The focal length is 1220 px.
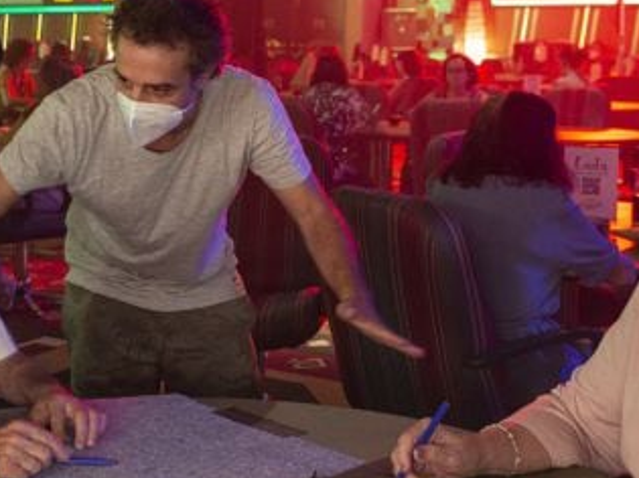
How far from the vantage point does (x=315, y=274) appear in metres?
4.29

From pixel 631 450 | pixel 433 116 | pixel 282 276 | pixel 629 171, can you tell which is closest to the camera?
pixel 631 450

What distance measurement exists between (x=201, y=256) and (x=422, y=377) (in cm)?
64

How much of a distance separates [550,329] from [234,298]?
3.43 ft

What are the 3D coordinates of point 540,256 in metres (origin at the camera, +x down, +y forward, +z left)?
(0.05, 3.43, -0.61)

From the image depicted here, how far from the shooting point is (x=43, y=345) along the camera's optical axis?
5.56m

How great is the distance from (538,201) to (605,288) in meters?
1.02

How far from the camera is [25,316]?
6.20 meters

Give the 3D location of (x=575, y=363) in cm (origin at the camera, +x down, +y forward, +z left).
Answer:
(34, 340, -70)

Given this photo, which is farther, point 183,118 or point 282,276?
point 282,276

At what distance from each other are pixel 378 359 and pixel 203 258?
0.58 metres

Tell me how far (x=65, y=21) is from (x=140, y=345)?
1927 cm

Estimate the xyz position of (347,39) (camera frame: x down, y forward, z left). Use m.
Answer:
(-2.79, 17.12, -0.39)

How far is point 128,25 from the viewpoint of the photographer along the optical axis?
8.42 ft

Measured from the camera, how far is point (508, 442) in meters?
1.85

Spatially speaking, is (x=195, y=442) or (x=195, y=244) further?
(x=195, y=244)

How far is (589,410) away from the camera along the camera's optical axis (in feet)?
6.36

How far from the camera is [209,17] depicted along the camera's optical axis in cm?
264

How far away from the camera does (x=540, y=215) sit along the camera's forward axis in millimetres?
3433

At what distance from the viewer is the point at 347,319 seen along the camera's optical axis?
2.45m

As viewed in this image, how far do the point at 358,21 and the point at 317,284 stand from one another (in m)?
13.0

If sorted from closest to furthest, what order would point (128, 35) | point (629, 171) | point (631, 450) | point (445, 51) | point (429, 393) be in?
point (631, 450), point (128, 35), point (429, 393), point (629, 171), point (445, 51)

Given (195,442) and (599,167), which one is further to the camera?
(599,167)
